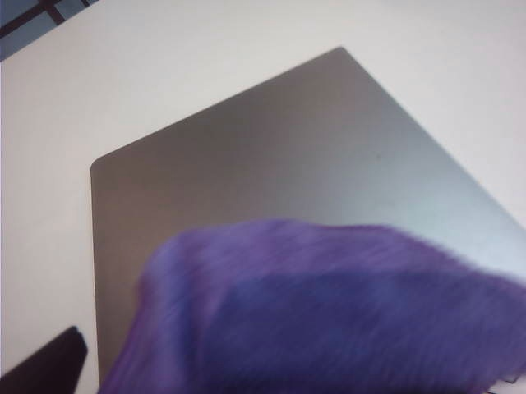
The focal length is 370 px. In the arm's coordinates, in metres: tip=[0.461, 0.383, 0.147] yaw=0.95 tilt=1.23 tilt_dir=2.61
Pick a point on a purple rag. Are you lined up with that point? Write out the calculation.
Purple rag: at (358, 299)
Spot straight below the gripper: (285, 392)
Offset right in the image ≈ 0.032 m
Offset up in the image ≈ 0.035 m
Image right, in the arm's axes = (cos(yaw), sin(yaw)) = (cos(0.95), sin(0.95)) = (0.582, 0.813)
Image up, in the arm's axes = (-sin(yaw), cos(yaw)) = (-0.813, 0.582)
Move = offset right × image right + offset up × image up = 0.032 × (0.582, 0.813) + 0.035 × (-0.813, 0.582) = (-0.010, 0.046) m
Target = tip + move = (0.461, 0.383) + (-0.010, 0.046) = (0.451, 0.429) m
Length of the move = √((-0.010)² + 0.046²) = 0.047 m
Lined up (within 0.02 m)? 0.047 ≥ 0.02, so no
